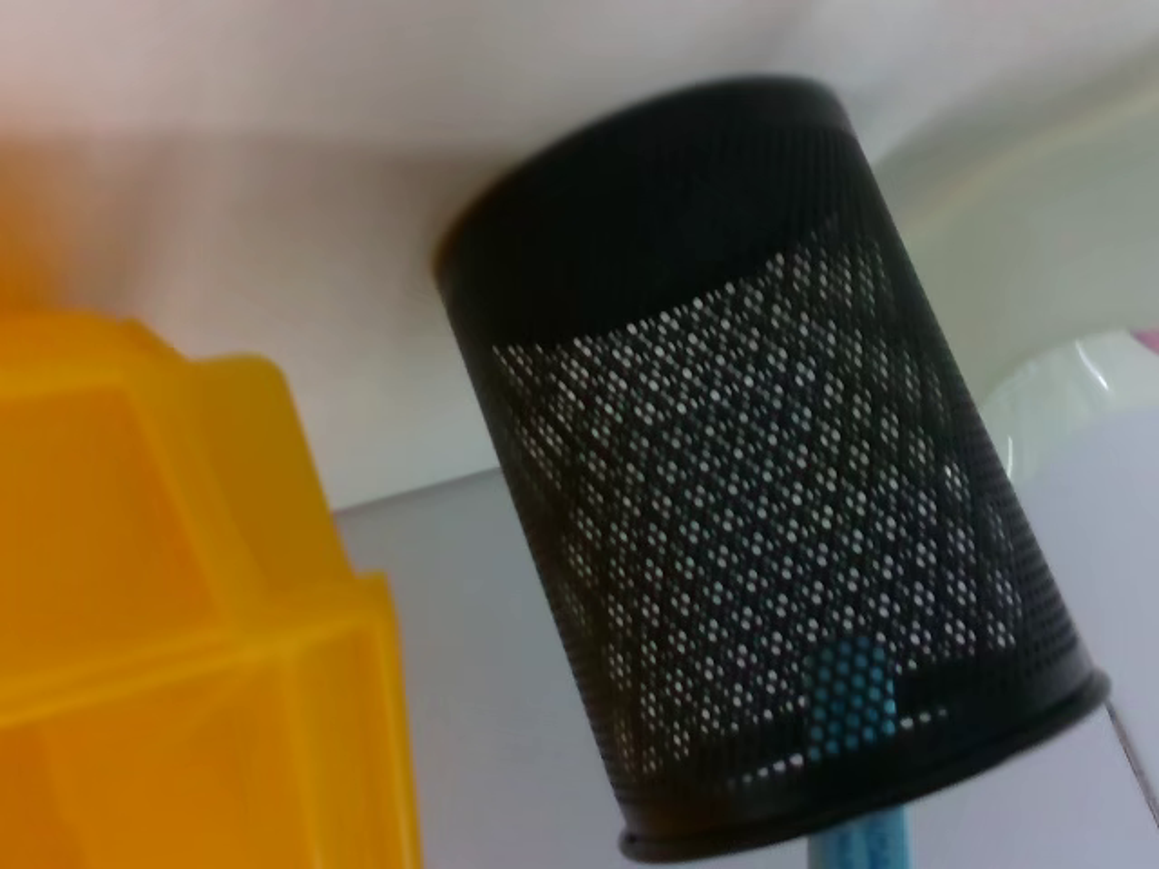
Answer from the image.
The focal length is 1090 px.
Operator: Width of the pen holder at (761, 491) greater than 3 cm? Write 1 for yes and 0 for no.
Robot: 1
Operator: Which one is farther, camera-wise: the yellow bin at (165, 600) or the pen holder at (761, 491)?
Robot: the pen holder
